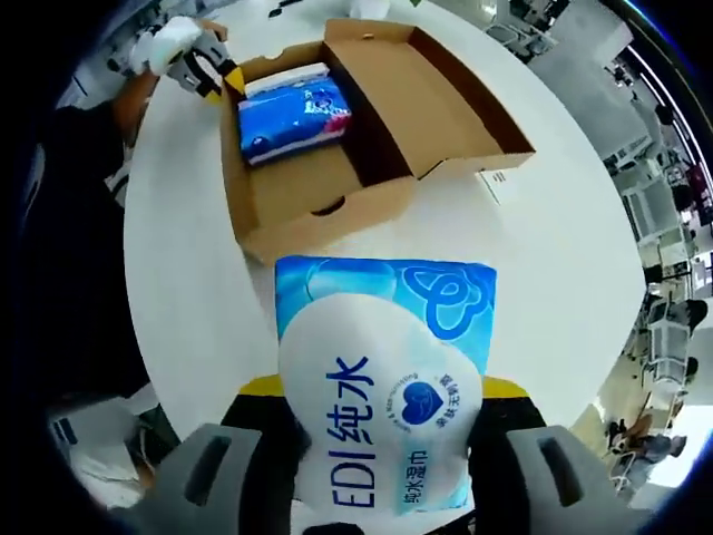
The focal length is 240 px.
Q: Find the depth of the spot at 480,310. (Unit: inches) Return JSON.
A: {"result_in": 3.2}
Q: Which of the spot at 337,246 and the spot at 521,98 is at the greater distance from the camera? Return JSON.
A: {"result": "spot at 521,98"}
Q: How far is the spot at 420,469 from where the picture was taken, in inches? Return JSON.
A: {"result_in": 2.6}
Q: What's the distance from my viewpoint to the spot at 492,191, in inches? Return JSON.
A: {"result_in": 12.0}
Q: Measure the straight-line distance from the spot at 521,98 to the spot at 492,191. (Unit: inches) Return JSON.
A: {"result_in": 15.6}
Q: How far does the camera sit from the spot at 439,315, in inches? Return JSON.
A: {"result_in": 3.1}
